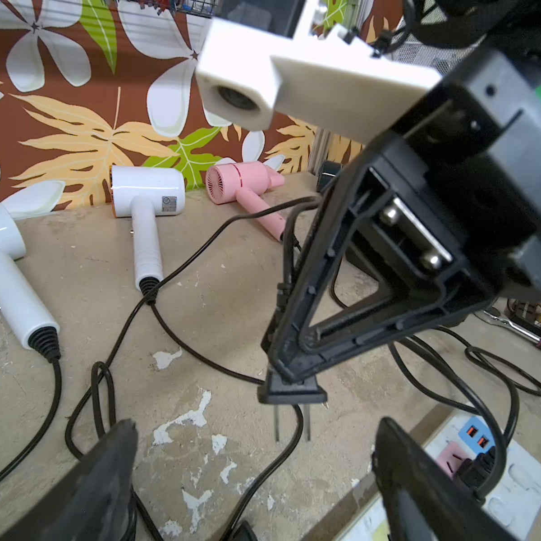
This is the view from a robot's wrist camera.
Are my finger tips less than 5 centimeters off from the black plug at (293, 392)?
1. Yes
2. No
1.
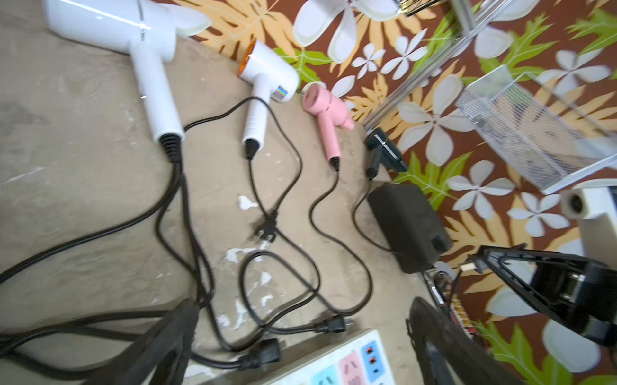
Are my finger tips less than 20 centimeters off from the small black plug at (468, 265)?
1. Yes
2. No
2.
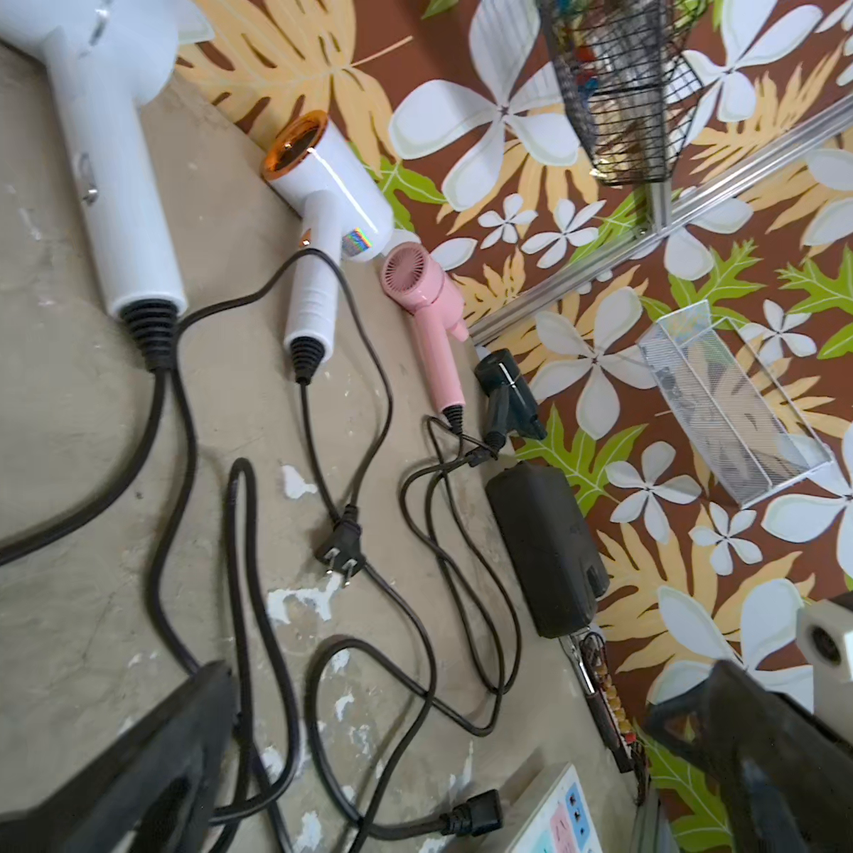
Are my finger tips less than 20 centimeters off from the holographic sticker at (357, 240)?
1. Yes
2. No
2.
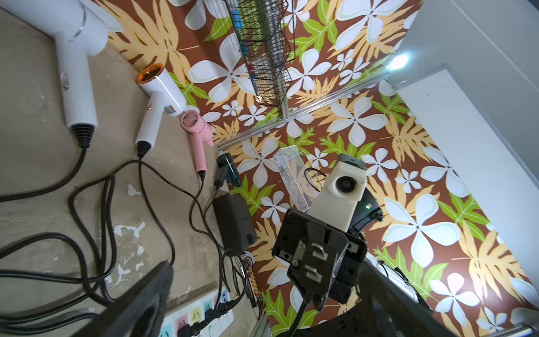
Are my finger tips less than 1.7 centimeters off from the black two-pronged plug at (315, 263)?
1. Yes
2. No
2.
